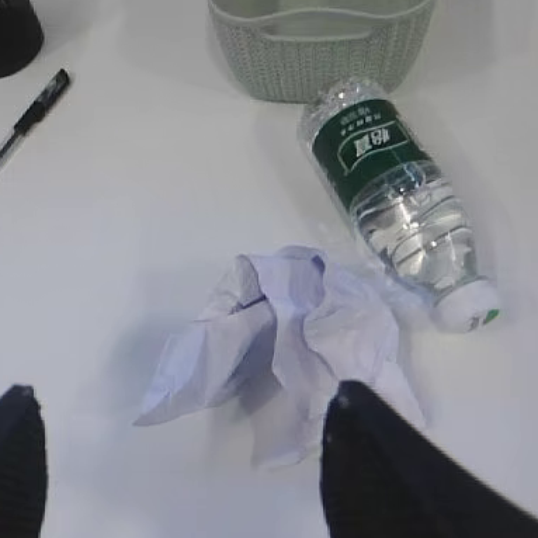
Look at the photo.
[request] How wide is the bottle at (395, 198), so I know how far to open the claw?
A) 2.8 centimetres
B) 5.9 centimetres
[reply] B
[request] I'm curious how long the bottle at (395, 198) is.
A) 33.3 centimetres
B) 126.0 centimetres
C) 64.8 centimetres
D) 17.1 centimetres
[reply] D
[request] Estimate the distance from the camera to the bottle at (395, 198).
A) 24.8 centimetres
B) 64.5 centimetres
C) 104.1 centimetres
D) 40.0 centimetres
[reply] D
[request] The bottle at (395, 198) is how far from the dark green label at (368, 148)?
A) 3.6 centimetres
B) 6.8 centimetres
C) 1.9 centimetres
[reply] A
